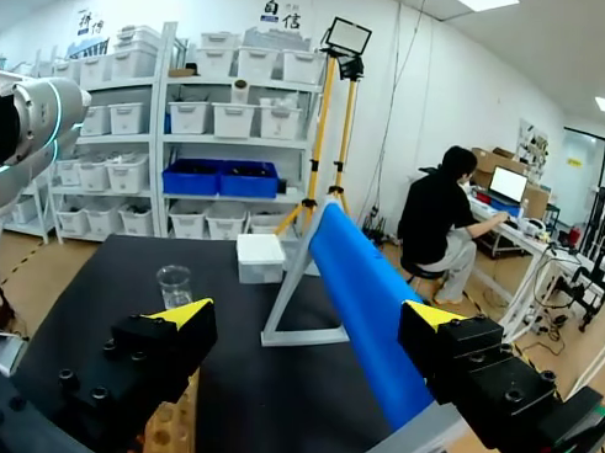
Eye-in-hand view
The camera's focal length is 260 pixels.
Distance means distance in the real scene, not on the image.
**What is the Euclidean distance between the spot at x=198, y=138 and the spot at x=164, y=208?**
0.60 metres

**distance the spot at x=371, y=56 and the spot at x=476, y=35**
1.53 metres

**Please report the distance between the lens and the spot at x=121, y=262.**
0.56 metres

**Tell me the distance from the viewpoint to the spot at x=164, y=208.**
1.78 metres

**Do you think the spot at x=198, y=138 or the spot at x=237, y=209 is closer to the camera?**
the spot at x=198, y=138

